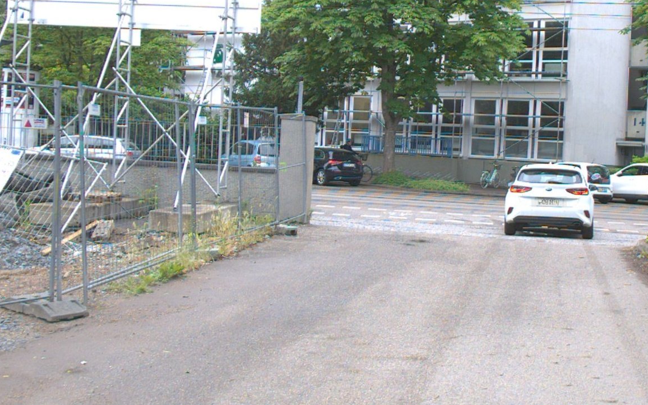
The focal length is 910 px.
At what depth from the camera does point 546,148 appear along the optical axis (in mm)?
43499

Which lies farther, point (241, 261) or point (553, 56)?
point (553, 56)

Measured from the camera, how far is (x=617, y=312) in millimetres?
8784

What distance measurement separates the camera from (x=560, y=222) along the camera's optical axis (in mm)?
17810

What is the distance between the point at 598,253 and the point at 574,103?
2999 centimetres

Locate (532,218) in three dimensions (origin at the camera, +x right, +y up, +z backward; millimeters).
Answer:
(4163, -312, -17900)

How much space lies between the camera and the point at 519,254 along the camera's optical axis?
13.7 meters

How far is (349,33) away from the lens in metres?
34.6

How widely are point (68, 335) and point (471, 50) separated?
2909 centimetres

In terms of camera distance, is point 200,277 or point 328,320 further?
point 200,277

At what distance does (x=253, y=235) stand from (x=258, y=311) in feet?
18.4

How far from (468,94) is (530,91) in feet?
11.2

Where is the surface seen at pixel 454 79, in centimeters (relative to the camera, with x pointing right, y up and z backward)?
(674, 604, -4618)

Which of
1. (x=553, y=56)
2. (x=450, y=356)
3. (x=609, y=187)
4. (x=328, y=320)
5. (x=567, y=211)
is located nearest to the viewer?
(x=450, y=356)

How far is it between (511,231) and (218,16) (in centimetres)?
717

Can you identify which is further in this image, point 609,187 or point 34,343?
point 609,187

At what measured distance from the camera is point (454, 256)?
43.0ft

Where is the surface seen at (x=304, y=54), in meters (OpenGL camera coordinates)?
(-0.79, 5.81, -37.27)

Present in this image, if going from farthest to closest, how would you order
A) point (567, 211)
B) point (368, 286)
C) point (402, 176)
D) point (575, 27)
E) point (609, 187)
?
point (575, 27)
point (402, 176)
point (609, 187)
point (567, 211)
point (368, 286)

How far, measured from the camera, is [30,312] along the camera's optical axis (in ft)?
26.8

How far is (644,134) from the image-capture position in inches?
1885

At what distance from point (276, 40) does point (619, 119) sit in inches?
774

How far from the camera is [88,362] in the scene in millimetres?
6646
